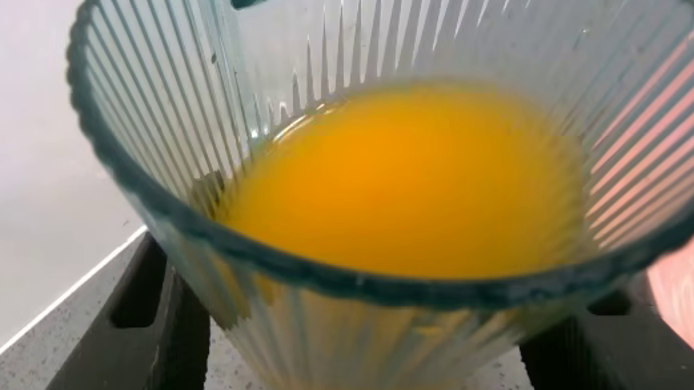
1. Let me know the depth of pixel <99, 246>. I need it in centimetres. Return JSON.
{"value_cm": 32.2}
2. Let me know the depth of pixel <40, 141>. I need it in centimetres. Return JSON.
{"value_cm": 26.4}
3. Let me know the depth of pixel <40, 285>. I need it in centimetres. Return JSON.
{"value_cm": 31.0}
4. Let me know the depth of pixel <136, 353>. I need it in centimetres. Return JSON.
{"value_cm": 6.6}
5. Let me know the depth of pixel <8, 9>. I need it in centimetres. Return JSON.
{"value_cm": 22.4}
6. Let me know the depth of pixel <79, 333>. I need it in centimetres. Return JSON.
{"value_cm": 29.8}
